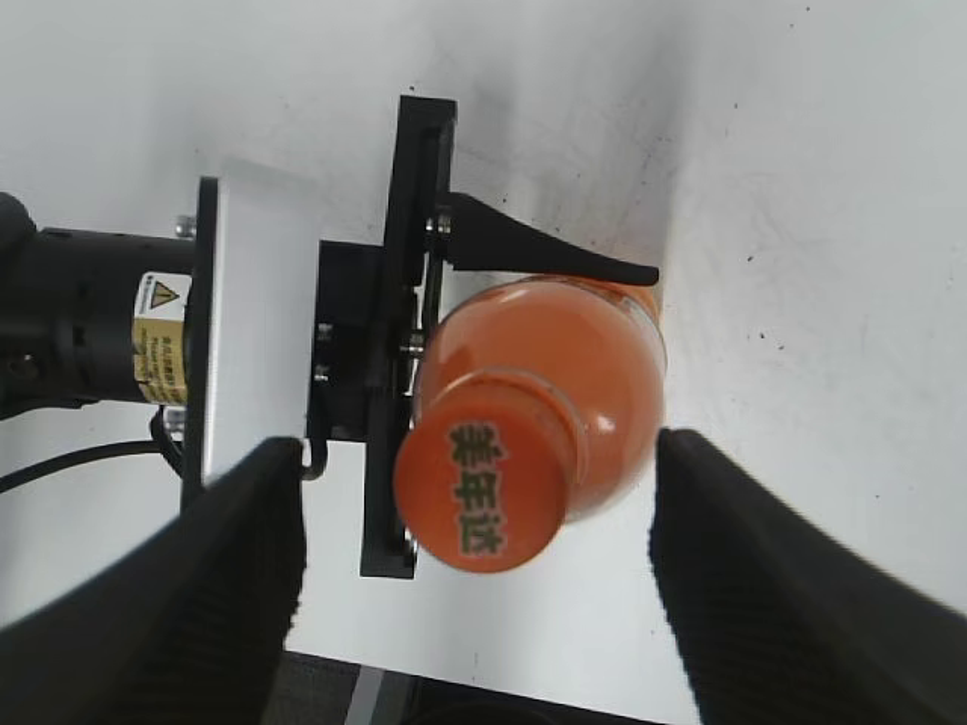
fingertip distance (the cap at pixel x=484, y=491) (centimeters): 0.4
